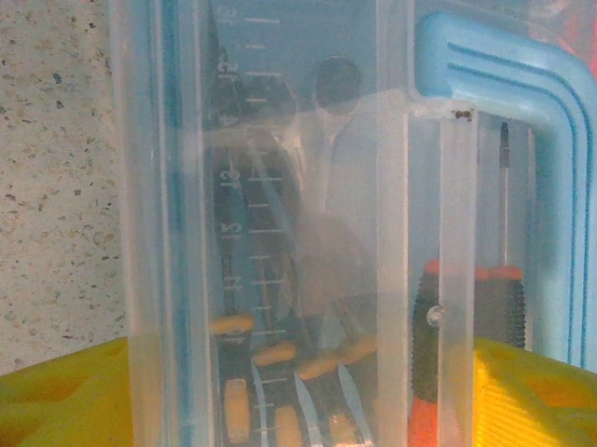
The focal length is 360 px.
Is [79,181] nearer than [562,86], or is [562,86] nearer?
[562,86]

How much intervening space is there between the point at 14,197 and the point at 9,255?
0.025 metres

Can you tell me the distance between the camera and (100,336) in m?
0.173

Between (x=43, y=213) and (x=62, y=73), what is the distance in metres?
0.064

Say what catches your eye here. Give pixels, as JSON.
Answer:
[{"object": "screwdriver", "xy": [498, 307]}, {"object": "graduated scale", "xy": [244, 186]}, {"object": "clear case", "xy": [308, 233]}]

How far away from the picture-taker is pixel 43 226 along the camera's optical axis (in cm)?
16.2

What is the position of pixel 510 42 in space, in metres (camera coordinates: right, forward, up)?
(0.050, 0.085, 0.043)

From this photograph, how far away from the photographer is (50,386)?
7.2 centimetres

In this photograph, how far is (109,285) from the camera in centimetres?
17.4

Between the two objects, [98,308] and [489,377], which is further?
[98,308]

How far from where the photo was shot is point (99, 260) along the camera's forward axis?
6.75 inches

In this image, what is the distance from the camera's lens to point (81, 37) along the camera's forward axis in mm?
164

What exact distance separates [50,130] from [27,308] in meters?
0.081

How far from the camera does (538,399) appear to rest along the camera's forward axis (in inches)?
2.42

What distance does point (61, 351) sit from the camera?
0.167m

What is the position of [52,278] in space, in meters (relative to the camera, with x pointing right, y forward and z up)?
(-0.112, 0.164, -0.026)

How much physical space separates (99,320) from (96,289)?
0.051 ft

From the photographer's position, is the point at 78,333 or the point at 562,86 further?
the point at 78,333
